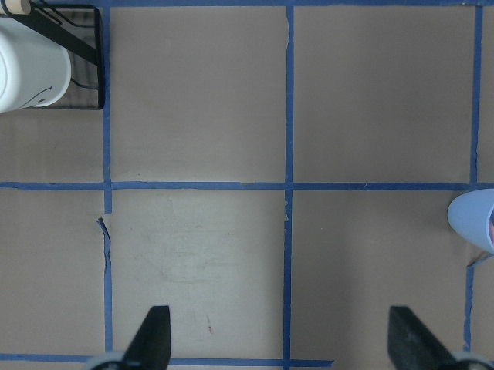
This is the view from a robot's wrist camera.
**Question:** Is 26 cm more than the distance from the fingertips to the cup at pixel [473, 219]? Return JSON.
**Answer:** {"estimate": false}

